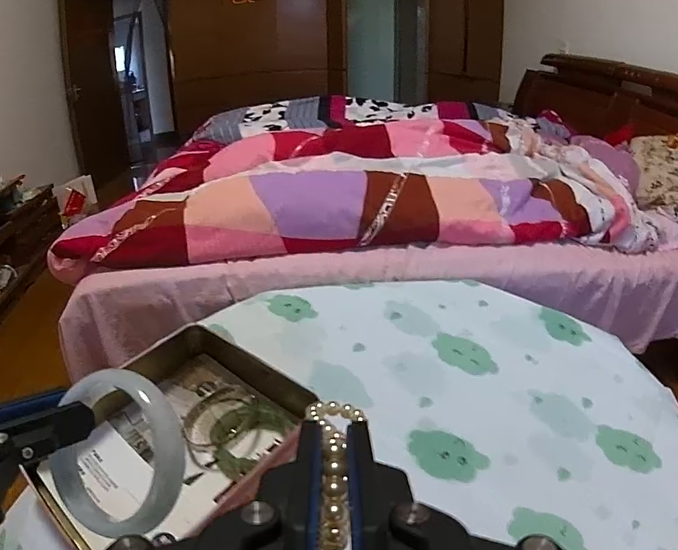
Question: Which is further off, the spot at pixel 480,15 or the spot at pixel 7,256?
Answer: spot at pixel 480,15

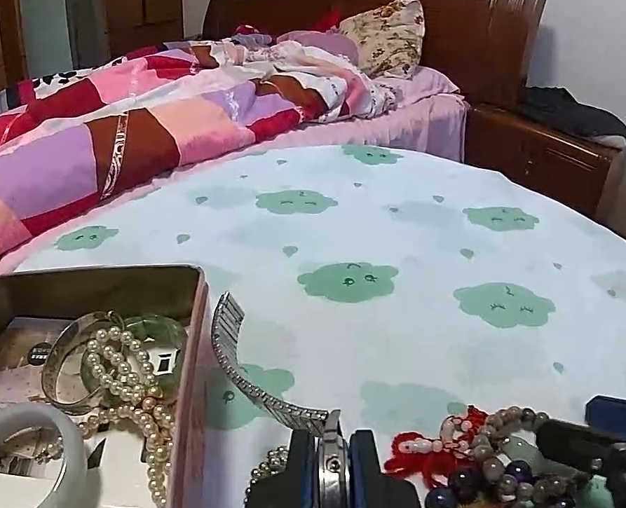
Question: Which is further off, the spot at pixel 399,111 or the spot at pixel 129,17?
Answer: spot at pixel 129,17

